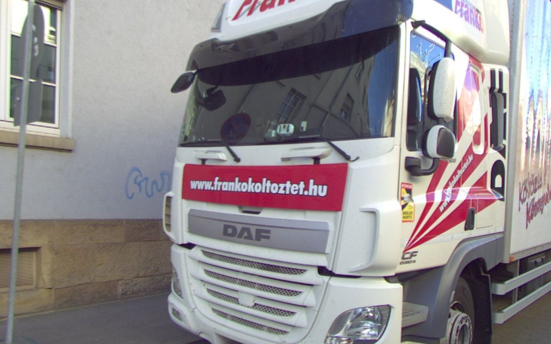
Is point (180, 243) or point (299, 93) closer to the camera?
point (299, 93)

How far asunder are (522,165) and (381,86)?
2.43 meters

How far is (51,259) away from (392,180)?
4402 mm

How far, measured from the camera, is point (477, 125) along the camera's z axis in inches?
161

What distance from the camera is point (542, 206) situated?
5.58 metres

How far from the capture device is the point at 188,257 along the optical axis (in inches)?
158

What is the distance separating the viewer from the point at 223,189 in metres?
3.73

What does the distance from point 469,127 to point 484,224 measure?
783 mm

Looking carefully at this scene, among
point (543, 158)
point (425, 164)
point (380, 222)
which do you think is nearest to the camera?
point (380, 222)

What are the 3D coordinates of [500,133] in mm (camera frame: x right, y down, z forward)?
(2181, -356, 4621)

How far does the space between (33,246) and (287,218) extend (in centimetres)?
377

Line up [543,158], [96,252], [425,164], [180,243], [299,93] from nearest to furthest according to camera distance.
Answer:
[425,164]
[299,93]
[180,243]
[543,158]
[96,252]

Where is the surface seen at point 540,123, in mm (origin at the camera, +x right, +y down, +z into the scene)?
(2878, -494, 5202)

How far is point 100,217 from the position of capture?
5943 mm

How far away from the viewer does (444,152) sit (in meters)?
3.15

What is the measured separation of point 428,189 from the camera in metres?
3.25

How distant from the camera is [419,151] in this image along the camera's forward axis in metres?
3.17

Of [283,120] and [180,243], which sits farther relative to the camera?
[180,243]

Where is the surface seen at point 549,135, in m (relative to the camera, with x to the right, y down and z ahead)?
(3.22, -0.41, 5.63)

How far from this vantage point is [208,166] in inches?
153

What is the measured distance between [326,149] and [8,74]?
4299 millimetres

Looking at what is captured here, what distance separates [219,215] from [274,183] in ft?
2.13

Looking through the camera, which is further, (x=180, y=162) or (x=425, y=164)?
(x=180, y=162)
